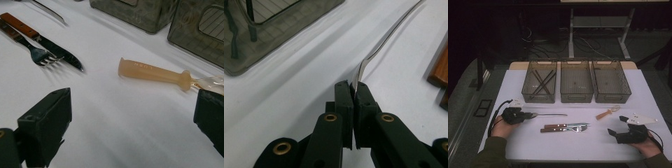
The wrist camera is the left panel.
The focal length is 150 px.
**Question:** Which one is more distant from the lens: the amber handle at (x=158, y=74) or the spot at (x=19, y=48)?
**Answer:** The spot at (x=19, y=48)

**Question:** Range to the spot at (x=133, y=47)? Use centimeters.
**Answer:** Approx. 20.9cm

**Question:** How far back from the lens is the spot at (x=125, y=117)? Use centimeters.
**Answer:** Approx. 14.4cm

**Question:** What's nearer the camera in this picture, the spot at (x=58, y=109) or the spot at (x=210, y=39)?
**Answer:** The spot at (x=58, y=109)

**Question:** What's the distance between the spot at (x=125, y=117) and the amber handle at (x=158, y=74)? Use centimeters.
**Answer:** Approx. 6.1cm

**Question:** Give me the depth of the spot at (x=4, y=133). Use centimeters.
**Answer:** Approx. 5.8cm

